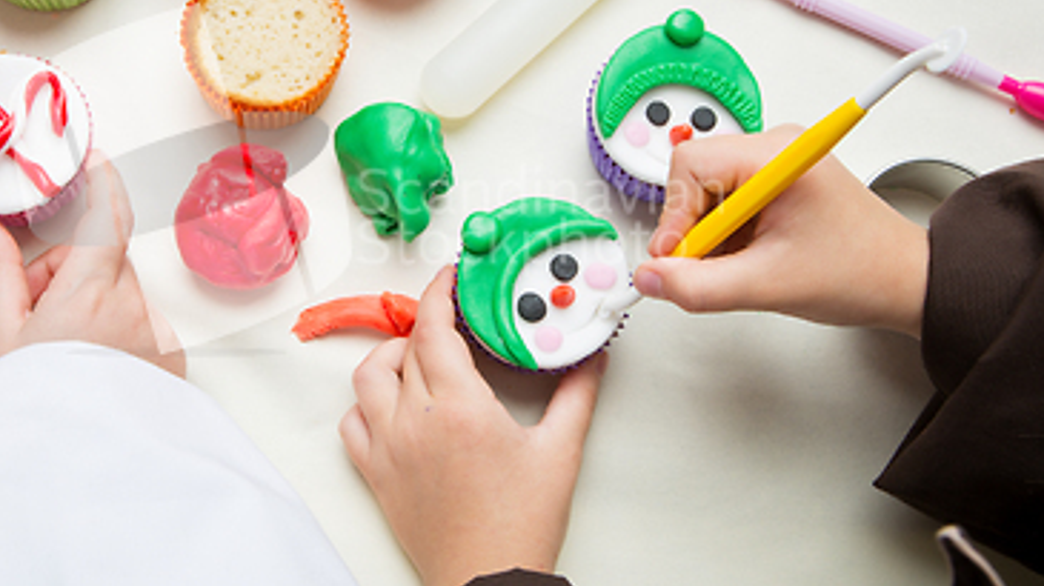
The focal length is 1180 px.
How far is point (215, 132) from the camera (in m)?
0.493
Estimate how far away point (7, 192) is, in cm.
45.6
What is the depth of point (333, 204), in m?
0.488
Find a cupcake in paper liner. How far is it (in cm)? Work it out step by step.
Position in the image: (667, 101)
Endpoints: (596, 167), (727, 44)
Apparent span = √((727 − 596)² + (167 − 44)²) = 180 px
Real span ≈ 7.1 cm
Distance = focal length × real span ÷ apparent span = 1180 × 7.1 ÷ 180 = 46.5 cm
